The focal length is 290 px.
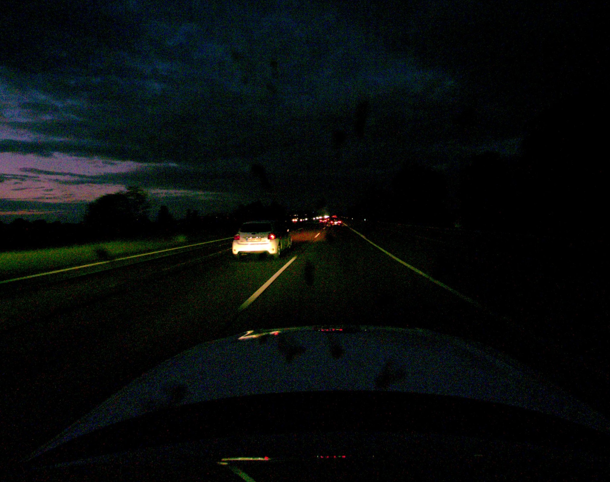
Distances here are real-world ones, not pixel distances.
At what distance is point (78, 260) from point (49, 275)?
2.64 m

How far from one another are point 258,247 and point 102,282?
4184 millimetres

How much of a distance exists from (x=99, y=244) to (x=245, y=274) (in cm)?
827

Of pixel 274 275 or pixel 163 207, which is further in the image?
pixel 163 207

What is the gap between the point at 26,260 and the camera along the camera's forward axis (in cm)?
997

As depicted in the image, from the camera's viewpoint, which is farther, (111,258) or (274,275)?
(111,258)

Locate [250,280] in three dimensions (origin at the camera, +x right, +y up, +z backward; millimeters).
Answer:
(-1322, -950, -7377)

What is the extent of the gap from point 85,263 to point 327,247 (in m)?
9.86

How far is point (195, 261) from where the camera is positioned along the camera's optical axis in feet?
34.0

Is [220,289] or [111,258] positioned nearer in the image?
[220,289]

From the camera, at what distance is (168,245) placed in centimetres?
1778

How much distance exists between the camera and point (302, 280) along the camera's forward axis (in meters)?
7.10

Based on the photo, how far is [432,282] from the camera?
6385mm

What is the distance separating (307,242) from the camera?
58.5ft

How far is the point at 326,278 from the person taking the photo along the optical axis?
23.8ft

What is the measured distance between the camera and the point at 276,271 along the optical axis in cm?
857

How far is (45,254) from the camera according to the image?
34.7 feet

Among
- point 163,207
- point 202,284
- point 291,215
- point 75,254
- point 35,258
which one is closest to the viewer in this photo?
point 202,284

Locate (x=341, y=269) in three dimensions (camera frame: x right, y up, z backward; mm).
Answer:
(1089, -819, -8418)

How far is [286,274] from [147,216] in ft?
174

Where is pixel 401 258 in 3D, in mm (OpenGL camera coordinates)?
(3486, -633, -10126)

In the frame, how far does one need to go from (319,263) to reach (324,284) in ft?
9.80

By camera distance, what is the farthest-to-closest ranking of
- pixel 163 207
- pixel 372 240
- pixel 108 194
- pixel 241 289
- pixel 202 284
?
pixel 163 207, pixel 108 194, pixel 372 240, pixel 202 284, pixel 241 289
